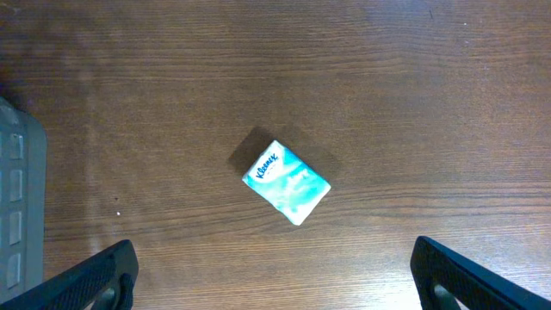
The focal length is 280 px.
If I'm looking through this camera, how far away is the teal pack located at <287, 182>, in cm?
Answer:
27.2 centimeters
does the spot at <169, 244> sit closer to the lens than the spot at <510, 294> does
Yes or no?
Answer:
no
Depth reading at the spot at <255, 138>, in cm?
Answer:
30.3 centimeters
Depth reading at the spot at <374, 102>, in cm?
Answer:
31.2 centimeters
